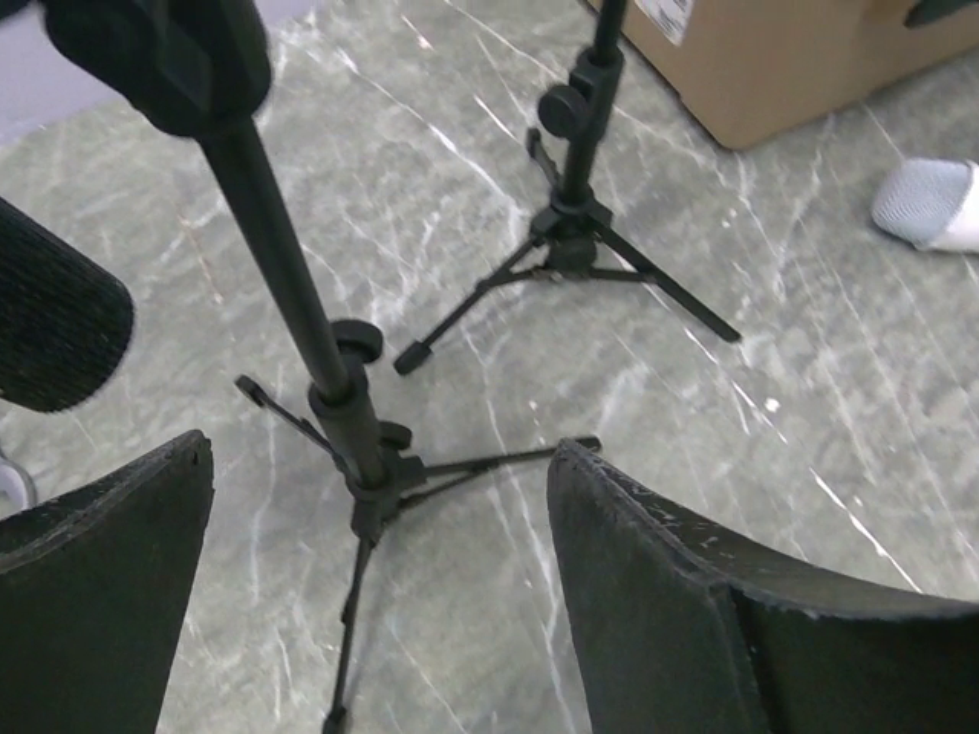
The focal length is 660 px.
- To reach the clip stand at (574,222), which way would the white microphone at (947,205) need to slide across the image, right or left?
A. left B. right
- A
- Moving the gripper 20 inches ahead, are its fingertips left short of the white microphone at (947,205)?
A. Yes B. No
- B
